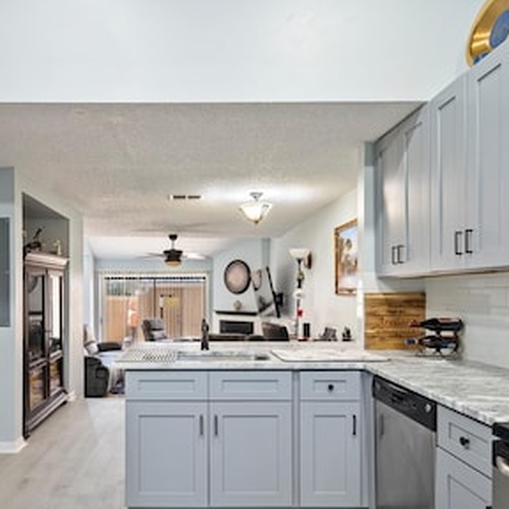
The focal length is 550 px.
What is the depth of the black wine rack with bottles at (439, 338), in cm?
307.6
